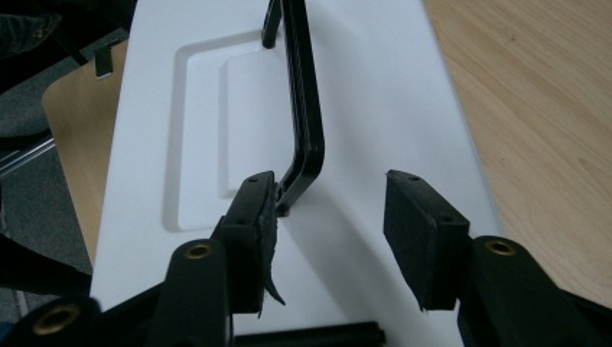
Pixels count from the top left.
Which one is farther, camera-wise: the surface at (15, 90) or the surface at (227, 41)?
Answer:
the surface at (15, 90)
What depth does the camera see the surface at (361, 88) at?
Answer:
around 15.6 centimetres
Let me know the depth of the surface at (243, 70).
Answer:
around 18.2 centimetres
Tell me how far into the scene the surface at (65, 190) sits, measured from the camera.
Answer:
around 112.3 centimetres
Is distance camera to the surface at (407, 158) smaller than 30 centimetres?
Answer:
yes
Quick one: depth of the surface at (373, 49)?
Answer:
around 16.3 centimetres
